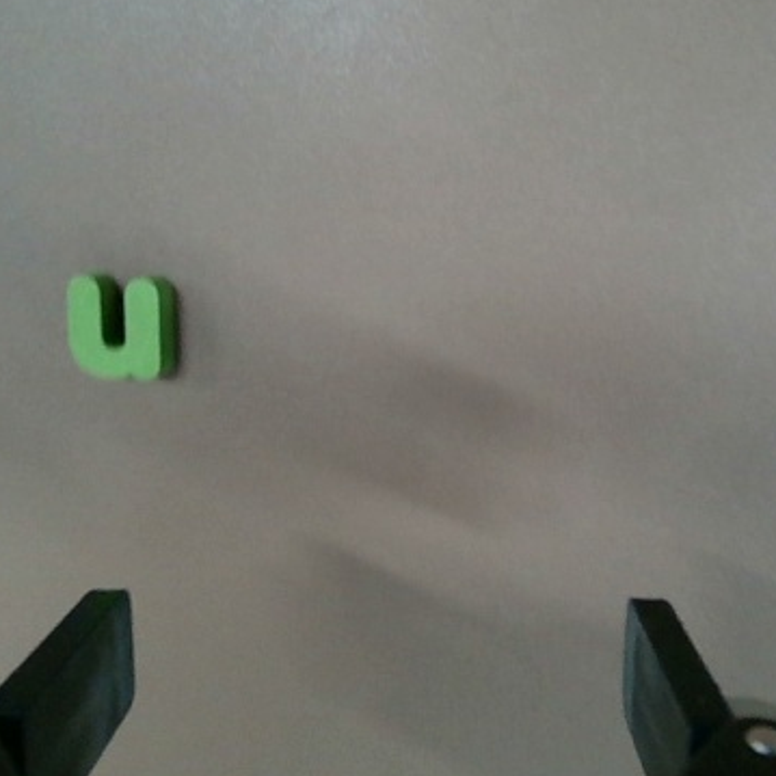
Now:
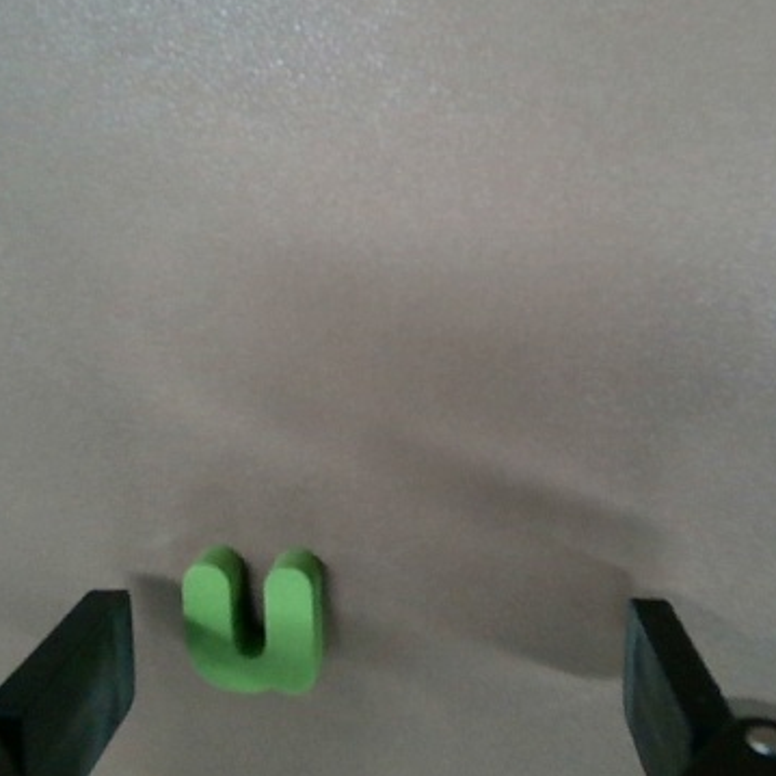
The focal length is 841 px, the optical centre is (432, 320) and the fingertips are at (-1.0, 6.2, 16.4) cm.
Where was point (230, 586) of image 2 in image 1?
[101, 294]
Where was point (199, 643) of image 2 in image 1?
[77, 335]
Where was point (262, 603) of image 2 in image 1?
[124, 304]
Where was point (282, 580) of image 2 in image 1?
[136, 287]
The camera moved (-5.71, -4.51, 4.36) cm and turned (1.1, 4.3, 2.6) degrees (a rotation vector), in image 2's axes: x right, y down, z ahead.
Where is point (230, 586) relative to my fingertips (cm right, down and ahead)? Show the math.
Same point in image 1: (101, 294)
Lens distortion: small
Without the rotation = (101, 294) rotated by (-1.1, -4.3, -2.6) degrees = (25, 327)
Disparity in y = 327 - 586 = -259 px
Pixels from centre = 327 - 320 = 7 px
Depth = (focal length * move down - pixels from centre * move ahead) / disparity = (841 * (-4.51) - 7 * 4.36) / (-259) = (-3792.91 - 30.52) / (-259) = -3823.43 / (-259) = 14.8 cm
Right of the camera = (x - centre x) * depth / focal length = (230 - 432) * 14.8 / 841 = -3.6 cm
Down from the camera = (y - centre y) * depth / focal length = (586 - 320) * 14.8 / 841 = 4.7 cm
Offset = (right, down, depth) - fingertips = (-3.6, 4.7, 14.8) - (-1.0, 6.2, 16.4) = (-2.6, -1.5, -1.6) cm
If I closed now, would that point be between the fingertips? maybe
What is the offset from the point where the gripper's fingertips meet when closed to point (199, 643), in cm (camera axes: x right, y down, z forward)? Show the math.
Same point in image 1: (77, 335)
Lens distortion: small
Without the rotation = (77, 335) rotated by (-1.1, -4.3, -2.6) degrees = (1, 370)
Disparity in y = 370 - 643 = -273 px
Pixels from centre = 370 - 320 = 50 px
Depth = (focal length * move down - pixels from centre * move ahead) / disparity = (841 * (-4.51) - 50 * 4.36) / (-273) = (-3792.91 - 218) / (-273) = -4010.91 / (-273) = 14.7 cm
Right of the camera = (x - centre x) * depth / focal length = (199 - 432) * 14.7 / 841 = -4.1 cm
Down from the camera = (y - centre y) * depth / focal length = (643 - 320) * 14.7 / 841 = 5.6 cm
Offset = (right, down, depth) - fingertips = (-4.1, 5.6, 14.7) - (-1.0, 6.2, 16.4) = (-3.1, -0.6, -1.7) cm
If I closed now, would that point be between the fingertips? maybe
